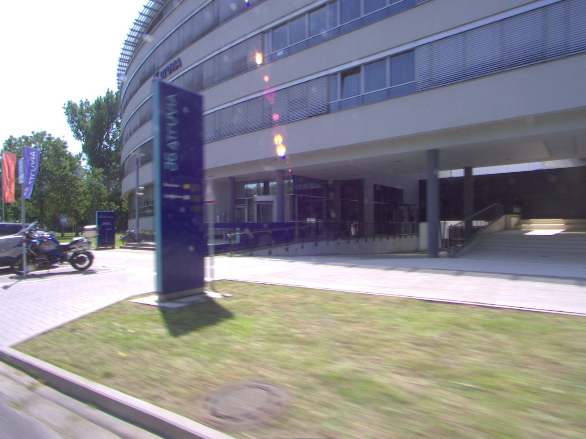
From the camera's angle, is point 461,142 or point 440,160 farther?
point 440,160

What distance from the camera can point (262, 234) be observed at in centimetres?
1779

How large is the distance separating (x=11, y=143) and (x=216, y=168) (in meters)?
28.1

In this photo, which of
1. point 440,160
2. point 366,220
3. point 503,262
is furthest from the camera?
point 366,220

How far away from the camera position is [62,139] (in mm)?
42611

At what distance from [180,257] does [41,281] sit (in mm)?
5280

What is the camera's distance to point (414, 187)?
108 ft

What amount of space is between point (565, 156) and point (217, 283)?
53.9 ft

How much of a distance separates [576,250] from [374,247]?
11.3 metres

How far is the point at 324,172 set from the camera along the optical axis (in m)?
20.6

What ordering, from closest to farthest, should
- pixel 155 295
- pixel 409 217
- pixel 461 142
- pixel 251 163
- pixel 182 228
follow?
pixel 182 228 → pixel 155 295 → pixel 461 142 → pixel 251 163 → pixel 409 217

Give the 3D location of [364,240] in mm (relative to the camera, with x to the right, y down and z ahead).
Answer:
(4608, 1287, 22967)

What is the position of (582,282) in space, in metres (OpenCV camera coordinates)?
(6.10, 1.29, 7.42)

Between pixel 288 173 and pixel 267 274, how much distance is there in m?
12.4

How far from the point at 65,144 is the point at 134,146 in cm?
1329

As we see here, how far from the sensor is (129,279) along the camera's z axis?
9318mm

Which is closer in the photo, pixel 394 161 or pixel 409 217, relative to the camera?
pixel 394 161

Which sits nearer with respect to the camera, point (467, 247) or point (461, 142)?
point (461, 142)

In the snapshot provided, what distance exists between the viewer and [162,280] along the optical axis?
6.40 m

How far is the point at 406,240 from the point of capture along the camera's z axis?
28.4 meters

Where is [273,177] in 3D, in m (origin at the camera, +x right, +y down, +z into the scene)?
(-1.22, -2.51, 22.62)

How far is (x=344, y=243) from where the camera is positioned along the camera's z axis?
69.1 feet

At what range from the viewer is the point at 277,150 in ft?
61.5
